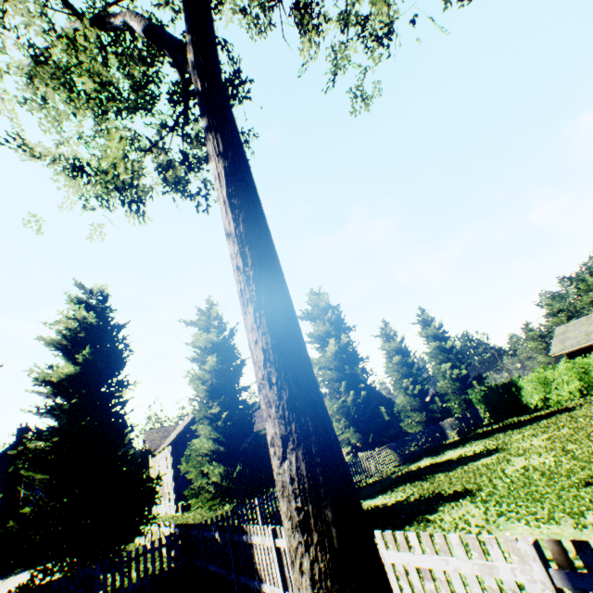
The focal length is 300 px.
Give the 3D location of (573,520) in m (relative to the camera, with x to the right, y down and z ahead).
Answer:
(5.29, 4.28, 5.67)

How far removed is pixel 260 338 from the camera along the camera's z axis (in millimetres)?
2861

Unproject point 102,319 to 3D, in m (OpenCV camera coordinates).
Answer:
(-8.83, 1.03, 13.48)

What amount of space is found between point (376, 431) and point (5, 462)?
36184mm

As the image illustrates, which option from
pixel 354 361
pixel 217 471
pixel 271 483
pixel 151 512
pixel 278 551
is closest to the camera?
pixel 278 551

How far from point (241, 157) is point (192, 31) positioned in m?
2.66

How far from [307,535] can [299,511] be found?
0.48 ft

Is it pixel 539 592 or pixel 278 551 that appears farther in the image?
pixel 278 551

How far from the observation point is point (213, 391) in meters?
16.0

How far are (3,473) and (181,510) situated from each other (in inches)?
689

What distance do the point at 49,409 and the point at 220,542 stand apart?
799cm

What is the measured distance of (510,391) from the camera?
24.4 metres

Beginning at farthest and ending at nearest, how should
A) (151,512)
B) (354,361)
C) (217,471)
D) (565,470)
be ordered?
1. (151,512)
2. (354,361)
3. (217,471)
4. (565,470)

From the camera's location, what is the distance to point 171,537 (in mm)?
12477

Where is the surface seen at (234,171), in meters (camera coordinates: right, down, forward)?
(-0.77, -1.55, 3.70)

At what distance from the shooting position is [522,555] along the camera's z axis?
2.61m

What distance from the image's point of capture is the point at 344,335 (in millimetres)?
21516

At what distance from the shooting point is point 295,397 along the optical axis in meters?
2.63

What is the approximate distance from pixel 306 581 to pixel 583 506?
738 cm

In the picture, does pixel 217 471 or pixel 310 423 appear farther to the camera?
pixel 217 471

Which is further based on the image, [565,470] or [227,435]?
[227,435]

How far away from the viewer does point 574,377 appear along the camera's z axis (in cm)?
2123

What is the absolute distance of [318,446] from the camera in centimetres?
246
